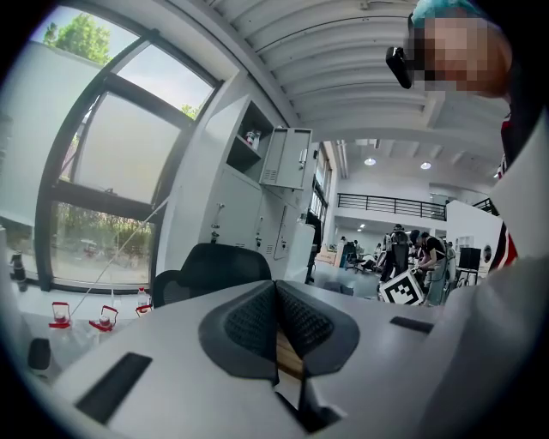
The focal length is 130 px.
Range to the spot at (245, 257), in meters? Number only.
0.53
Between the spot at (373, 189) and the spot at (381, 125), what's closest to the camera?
spot at (381, 125)
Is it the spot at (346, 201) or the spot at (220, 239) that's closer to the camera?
spot at (220, 239)
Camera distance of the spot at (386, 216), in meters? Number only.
4.87
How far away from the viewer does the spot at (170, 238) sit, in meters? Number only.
0.68
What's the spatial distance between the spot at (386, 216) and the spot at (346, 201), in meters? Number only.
2.03
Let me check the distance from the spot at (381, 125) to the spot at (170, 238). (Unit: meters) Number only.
2.60
